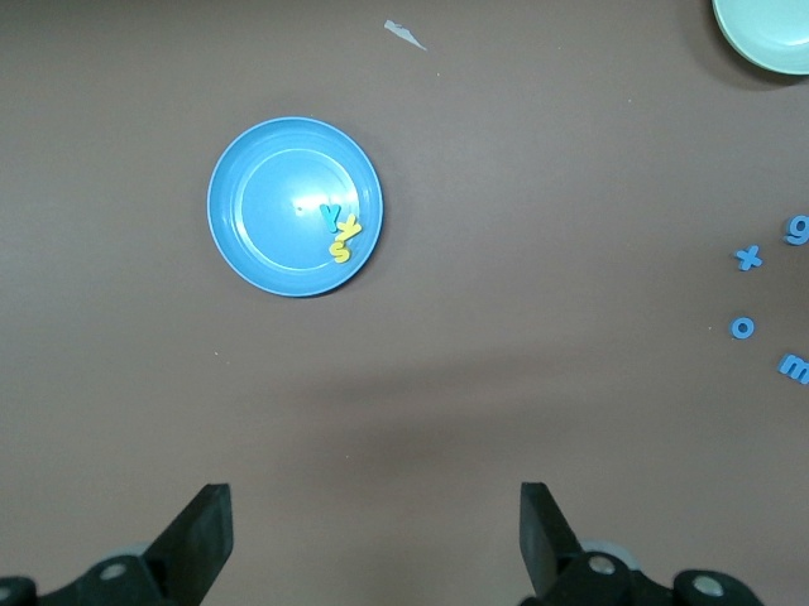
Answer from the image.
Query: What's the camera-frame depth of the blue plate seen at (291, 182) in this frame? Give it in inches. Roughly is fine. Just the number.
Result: 22
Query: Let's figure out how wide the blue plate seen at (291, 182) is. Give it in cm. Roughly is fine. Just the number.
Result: 20
